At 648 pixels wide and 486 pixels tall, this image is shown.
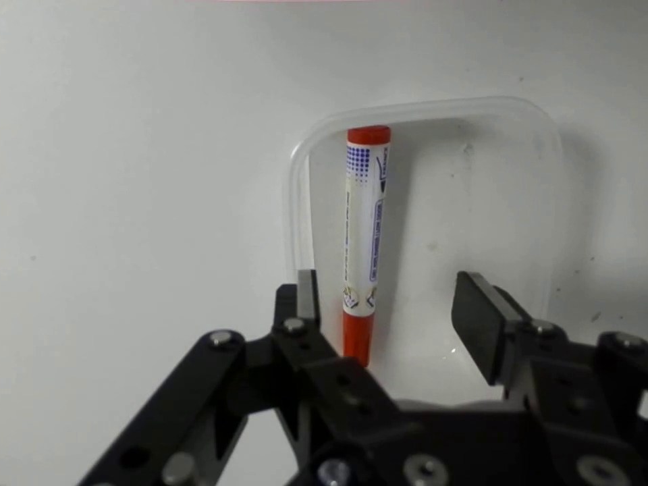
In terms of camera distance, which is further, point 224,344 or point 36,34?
point 36,34

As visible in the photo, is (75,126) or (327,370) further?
(75,126)

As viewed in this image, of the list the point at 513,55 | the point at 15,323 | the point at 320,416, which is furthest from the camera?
the point at 15,323

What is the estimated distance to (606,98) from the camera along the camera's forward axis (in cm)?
24.1

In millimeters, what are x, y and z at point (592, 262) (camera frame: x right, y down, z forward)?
(144, 10, 271)

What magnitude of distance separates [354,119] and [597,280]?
6.34 inches

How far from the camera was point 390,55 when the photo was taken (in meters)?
0.223

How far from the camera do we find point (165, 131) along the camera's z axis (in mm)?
225

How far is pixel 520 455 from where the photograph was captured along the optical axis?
0.300 ft

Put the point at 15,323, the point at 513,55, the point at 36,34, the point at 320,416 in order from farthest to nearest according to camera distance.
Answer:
the point at 15,323, the point at 513,55, the point at 36,34, the point at 320,416

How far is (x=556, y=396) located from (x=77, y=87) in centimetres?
21.6

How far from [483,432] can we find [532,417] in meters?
0.012

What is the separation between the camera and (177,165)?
0.231m

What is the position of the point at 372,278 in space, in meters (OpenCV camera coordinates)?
(0.024, 0.018, 0.249)

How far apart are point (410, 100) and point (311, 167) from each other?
55 millimetres

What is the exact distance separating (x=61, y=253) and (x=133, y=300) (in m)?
0.042

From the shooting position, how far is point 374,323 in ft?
0.897

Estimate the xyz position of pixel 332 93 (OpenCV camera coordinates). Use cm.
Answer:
(0.4, -6.8, 22.7)

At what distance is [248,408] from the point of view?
118 millimetres

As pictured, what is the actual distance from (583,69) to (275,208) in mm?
158

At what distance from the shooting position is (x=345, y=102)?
0.229 metres

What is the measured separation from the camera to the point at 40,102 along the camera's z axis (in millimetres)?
214
